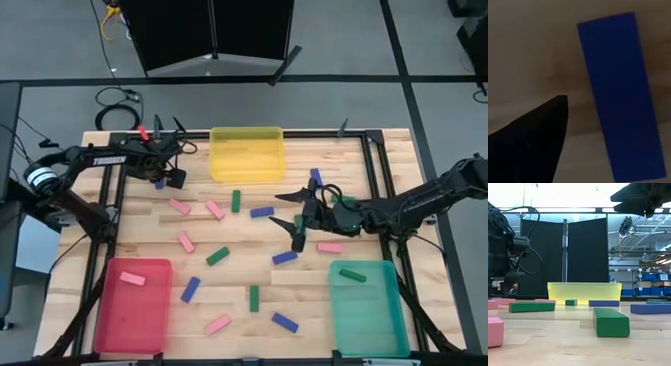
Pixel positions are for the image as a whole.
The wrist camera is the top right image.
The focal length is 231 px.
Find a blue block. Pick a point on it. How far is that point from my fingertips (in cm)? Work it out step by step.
Where the fingertips would meet: at (630, 106), depth ≈ 11.0 cm
Blue block: at (620, 96), depth ≈ 10.7 cm
Forward = object depth − fingertip depth = 10.7 − 11.0 = -0.3 cm
Right of the fingertips ≈ -0.5 cm
Down from the fingertips ≈ -0.5 cm
Total distance = √(forward² + right² + down²) = √((-0.3)² + (-0.5)² + (-0.5)²) = 0.8 cm
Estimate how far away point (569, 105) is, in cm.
12.5
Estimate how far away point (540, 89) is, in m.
0.12
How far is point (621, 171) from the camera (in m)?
0.11
